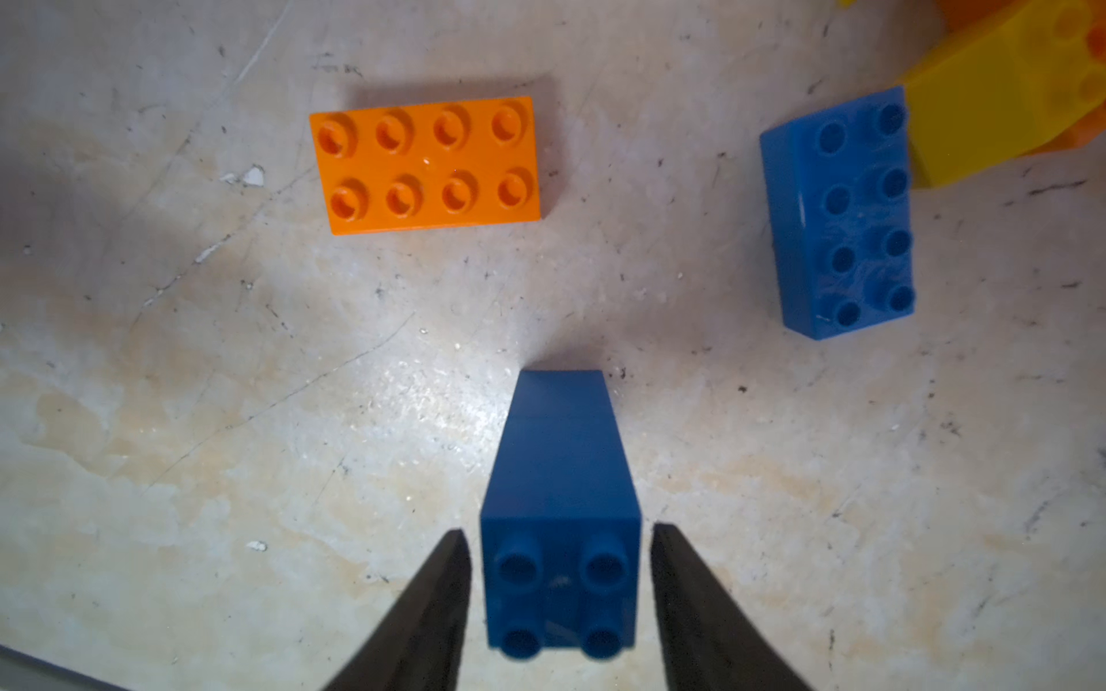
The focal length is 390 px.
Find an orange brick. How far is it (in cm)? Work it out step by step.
Pixel: (439, 164)
Edge pixels: (320, 174), (535, 158)
Size in the image = sqrt((535 - 320)^2 + (174 - 158)^2) = 216 px
Real size ≈ 6.4 cm
Depth = focal length * real size / size in the image = 390 * 6.4 / 216 = 11.6 cm
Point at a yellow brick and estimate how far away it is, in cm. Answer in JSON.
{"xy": [1011, 80], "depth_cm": 10.2}
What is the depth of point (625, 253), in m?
0.140
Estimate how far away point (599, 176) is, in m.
0.134
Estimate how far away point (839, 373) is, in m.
0.151
